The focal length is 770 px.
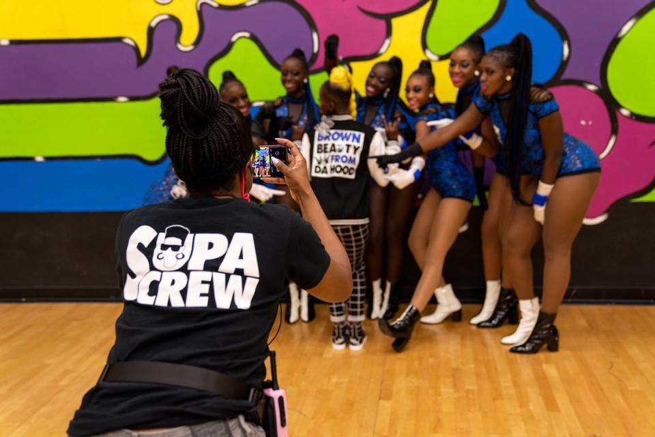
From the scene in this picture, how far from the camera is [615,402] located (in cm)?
351

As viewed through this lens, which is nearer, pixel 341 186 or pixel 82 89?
pixel 341 186

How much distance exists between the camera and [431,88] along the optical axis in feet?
15.1

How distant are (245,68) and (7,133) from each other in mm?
1763

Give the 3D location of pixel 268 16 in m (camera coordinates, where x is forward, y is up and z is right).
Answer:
(5.09, 1.33, -0.39)

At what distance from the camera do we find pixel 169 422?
4.92 ft

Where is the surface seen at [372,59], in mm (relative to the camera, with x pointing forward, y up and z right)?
(5031, 1037, 295)

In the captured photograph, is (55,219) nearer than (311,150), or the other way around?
(311,150)

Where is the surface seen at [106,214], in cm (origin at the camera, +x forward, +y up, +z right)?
(543, 3, -155)

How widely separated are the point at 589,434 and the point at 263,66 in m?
3.11

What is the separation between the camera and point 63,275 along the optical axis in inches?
218

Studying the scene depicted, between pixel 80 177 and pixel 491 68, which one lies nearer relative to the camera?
pixel 491 68

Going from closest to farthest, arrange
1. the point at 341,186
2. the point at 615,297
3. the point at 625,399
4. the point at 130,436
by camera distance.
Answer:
the point at 130,436, the point at 625,399, the point at 341,186, the point at 615,297

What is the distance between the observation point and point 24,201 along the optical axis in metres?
5.47

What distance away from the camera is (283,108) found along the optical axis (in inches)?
191

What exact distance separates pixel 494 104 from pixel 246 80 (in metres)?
1.81

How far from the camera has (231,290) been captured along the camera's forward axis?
1612 millimetres

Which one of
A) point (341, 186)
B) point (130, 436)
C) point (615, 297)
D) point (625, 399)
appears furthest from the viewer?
point (615, 297)

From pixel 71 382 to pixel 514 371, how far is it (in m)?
2.27

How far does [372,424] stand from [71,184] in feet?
10.1

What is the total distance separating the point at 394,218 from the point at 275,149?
9.44 feet

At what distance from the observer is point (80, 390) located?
3.85 meters

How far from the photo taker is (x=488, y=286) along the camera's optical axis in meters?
4.75
